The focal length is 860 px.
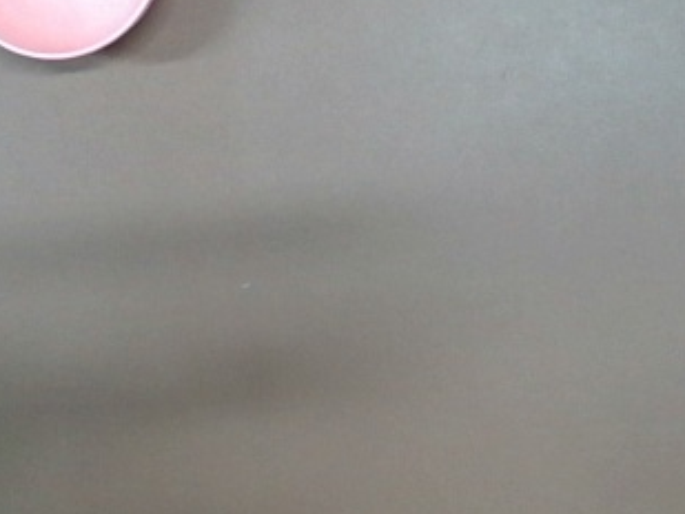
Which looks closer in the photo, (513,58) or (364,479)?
(513,58)

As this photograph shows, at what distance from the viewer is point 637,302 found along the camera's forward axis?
549 mm

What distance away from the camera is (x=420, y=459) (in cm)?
57.8

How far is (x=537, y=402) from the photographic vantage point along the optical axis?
565mm

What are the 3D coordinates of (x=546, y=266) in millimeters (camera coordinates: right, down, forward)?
(131, 6, 549)

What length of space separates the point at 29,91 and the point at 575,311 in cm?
38.0

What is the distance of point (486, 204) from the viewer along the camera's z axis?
1.790ft

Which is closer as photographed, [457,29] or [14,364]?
[457,29]

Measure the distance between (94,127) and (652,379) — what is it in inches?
15.68

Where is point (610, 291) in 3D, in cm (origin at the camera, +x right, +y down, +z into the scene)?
(17.2, 2.2, 54.9)

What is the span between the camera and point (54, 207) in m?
0.567

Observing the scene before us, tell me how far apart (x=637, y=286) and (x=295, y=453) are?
25.1 centimetres

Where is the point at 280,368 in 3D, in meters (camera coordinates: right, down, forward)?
(-0.041, 0.075, 0.574)

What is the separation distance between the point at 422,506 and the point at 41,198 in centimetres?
32.9

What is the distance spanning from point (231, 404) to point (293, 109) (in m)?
0.201

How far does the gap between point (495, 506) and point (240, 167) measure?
28.4 cm

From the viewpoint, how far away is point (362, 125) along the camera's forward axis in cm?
54.3

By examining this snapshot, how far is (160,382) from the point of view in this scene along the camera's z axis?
0.582 metres

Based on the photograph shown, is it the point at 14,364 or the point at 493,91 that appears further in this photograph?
the point at 14,364

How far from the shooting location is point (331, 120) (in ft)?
1.785

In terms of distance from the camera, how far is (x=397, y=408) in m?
0.573
